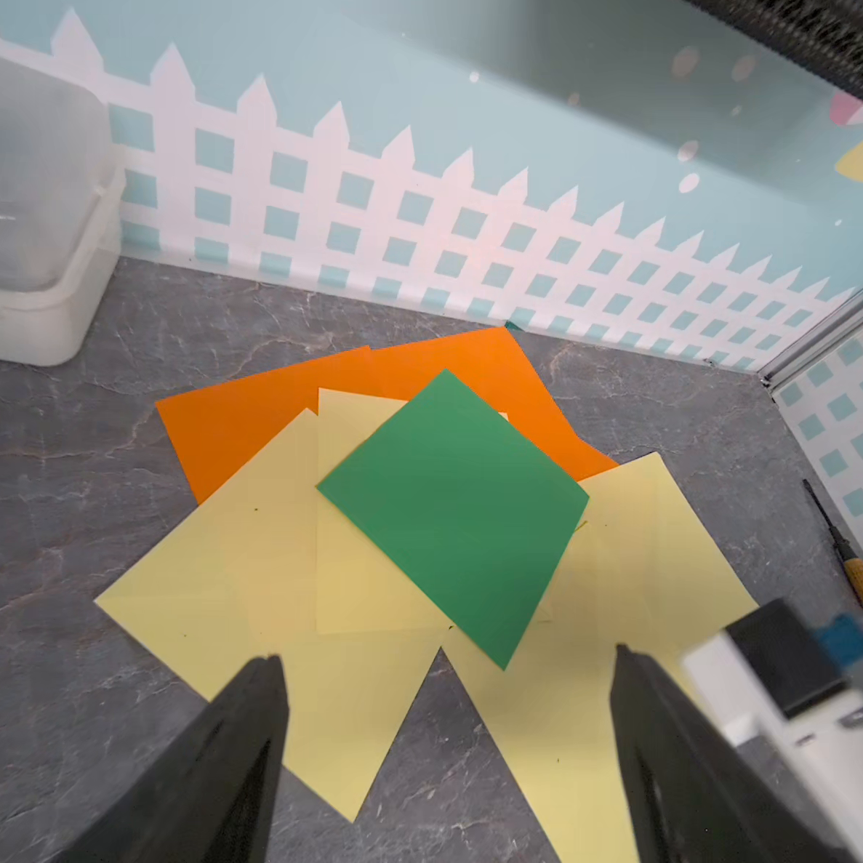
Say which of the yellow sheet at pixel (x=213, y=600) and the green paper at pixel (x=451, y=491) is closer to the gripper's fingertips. The yellow sheet.
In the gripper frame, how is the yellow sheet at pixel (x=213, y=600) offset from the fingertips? 5.8 inches left; 6.1 inches down; 6.6 inches forward.
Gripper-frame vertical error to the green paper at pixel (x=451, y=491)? 6.4 inches down.
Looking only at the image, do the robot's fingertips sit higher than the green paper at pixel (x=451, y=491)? No.
